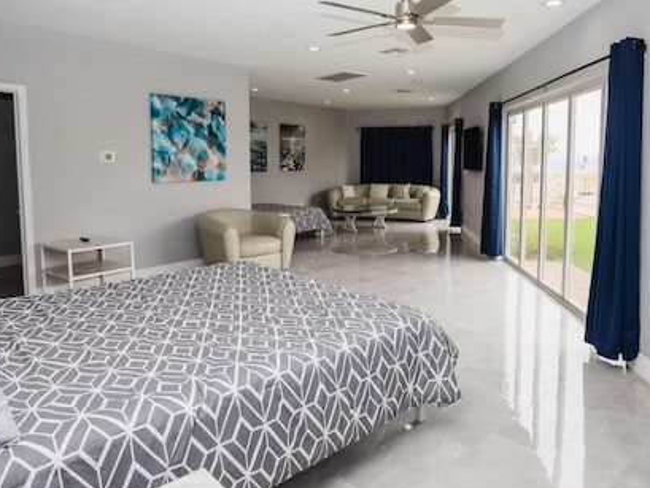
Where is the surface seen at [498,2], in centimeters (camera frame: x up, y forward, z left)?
(183, 347, -131)

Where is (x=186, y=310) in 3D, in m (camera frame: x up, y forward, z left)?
(-0.34, 2.67, 0.70)

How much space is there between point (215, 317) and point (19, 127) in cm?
345

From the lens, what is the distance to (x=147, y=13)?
4125mm

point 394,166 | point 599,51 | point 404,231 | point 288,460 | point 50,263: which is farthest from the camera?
point 394,166

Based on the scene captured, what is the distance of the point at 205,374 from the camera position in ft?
6.34

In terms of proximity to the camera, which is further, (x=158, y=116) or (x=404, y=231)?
(x=404, y=231)

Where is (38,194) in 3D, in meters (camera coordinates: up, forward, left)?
(0.48, 4.95, 2.64)

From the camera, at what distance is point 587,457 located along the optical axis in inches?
87.7

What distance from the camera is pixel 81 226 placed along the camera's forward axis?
17.3ft

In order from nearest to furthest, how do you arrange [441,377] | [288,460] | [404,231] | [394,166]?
[288,460] → [441,377] → [404,231] → [394,166]

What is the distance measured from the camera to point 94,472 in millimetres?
1593

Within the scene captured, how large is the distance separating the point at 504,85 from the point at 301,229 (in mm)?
3874

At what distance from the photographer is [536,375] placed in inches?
121

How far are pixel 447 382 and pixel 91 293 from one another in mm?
2049

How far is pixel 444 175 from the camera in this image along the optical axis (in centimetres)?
1063

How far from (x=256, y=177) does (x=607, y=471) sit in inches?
335

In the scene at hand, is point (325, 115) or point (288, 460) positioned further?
point (325, 115)

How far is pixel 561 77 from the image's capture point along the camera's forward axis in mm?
4074

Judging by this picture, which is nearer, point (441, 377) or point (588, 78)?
point (441, 377)

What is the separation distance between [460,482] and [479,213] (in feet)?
20.3

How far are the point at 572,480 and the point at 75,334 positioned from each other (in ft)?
7.44

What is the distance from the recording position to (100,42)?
5.13 m
